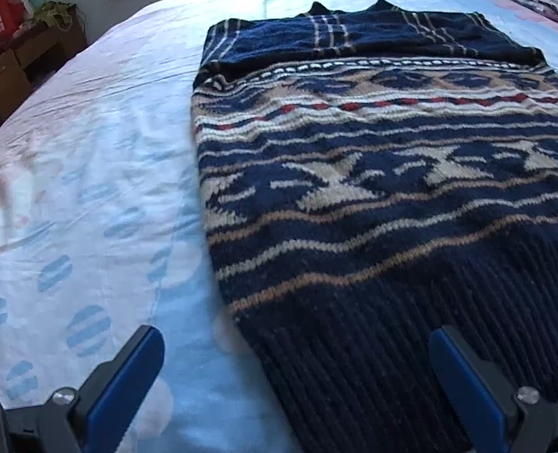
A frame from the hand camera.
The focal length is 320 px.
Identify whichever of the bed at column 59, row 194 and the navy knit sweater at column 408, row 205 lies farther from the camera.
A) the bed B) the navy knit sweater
A)
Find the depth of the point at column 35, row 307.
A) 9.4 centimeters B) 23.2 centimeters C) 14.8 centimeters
C)
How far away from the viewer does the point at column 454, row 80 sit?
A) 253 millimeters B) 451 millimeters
A)
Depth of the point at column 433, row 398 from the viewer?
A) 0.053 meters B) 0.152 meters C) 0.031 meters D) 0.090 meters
D)
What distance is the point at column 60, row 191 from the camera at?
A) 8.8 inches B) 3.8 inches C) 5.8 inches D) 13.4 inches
A)
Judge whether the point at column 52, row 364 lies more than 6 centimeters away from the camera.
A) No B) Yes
B)
